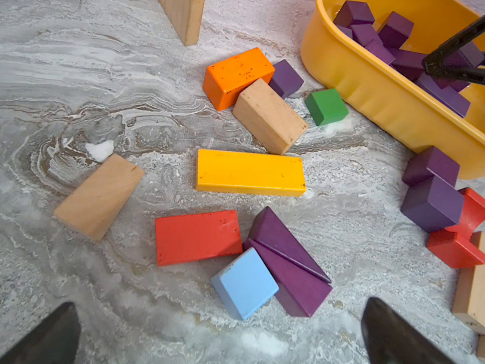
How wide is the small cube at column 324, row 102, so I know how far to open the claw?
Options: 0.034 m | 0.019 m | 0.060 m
0.034 m
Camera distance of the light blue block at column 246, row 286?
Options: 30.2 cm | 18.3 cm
18.3 cm
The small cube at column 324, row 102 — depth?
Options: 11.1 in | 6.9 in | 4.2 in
11.1 in
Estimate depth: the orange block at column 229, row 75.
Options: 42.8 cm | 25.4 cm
25.4 cm
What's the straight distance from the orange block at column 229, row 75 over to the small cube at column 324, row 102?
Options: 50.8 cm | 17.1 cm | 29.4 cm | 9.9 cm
9.9 cm
